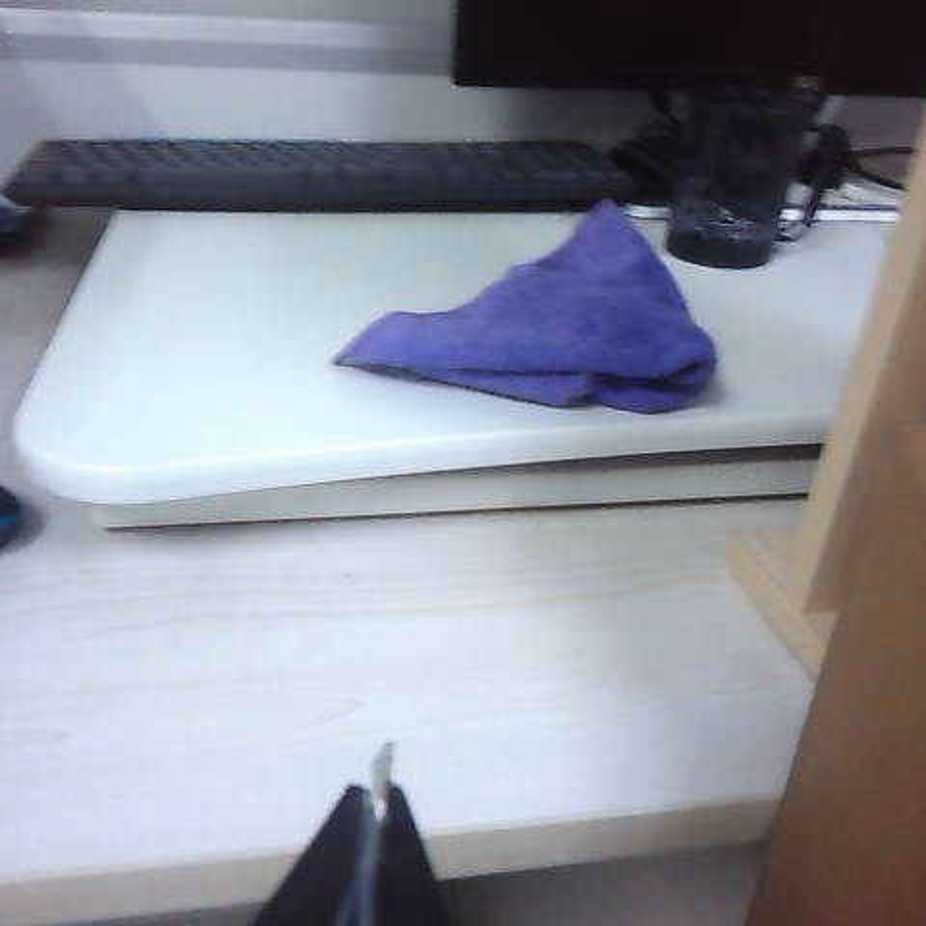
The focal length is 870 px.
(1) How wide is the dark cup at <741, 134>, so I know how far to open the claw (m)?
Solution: 0.068 m
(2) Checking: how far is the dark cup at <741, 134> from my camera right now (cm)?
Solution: 53.6 cm
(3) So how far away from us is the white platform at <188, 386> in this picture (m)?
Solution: 0.390 m
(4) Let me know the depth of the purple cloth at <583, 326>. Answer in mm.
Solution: 394 mm
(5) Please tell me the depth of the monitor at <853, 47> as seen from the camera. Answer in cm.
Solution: 67.3 cm
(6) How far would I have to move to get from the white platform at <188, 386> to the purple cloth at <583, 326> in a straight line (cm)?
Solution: 17.9 cm
